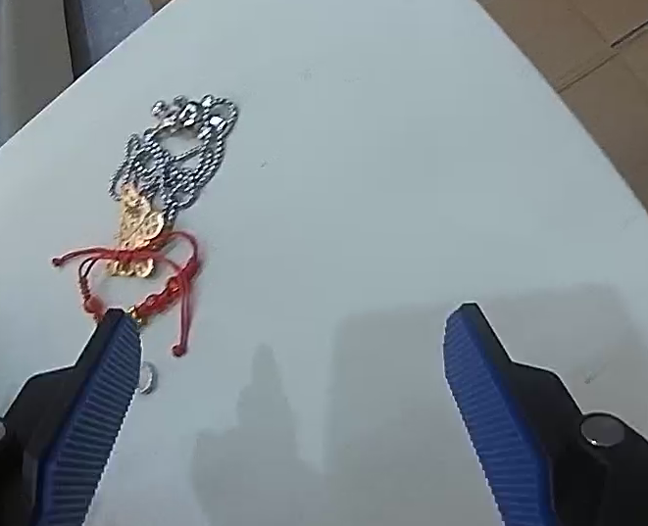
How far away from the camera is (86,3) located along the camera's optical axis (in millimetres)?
1134

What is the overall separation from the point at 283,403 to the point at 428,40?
0.14 meters

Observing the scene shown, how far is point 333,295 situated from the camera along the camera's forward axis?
0.21m

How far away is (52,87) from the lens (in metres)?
0.81

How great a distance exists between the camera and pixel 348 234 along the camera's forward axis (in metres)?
0.21

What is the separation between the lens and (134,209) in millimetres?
254

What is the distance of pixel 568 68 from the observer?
65.4 cm

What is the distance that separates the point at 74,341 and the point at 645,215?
0.774ft

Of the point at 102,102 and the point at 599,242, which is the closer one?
the point at 599,242

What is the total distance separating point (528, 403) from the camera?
94mm

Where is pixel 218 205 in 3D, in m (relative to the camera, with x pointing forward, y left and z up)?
(0.244, 0.043, 0.023)

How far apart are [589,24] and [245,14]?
1.837 ft

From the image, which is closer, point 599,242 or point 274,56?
point 599,242

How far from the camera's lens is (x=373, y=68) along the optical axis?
0.23m

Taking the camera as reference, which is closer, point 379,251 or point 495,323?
point 495,323

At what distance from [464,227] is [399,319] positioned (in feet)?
0.12

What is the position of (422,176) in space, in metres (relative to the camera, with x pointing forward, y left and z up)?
(0.206, -0.034, 0.029)
